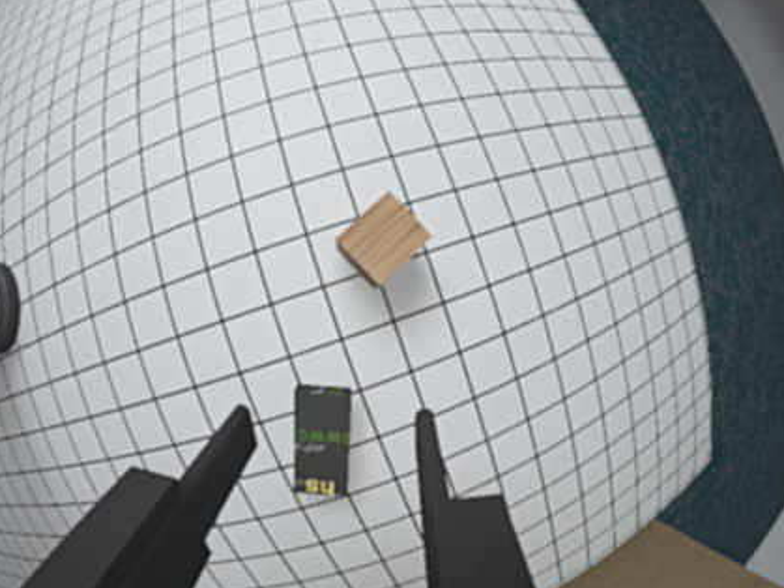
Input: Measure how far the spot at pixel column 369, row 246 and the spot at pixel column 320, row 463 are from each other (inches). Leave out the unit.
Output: 5.8
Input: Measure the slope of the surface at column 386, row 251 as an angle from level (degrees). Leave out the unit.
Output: 0
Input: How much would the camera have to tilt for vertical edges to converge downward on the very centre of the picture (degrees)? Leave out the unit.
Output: 9
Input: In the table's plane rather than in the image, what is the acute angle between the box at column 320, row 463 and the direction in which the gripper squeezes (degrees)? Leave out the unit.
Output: 85
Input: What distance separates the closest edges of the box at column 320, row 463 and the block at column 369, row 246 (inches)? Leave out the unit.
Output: 2.8
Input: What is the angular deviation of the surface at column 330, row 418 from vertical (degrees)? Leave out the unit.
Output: 90
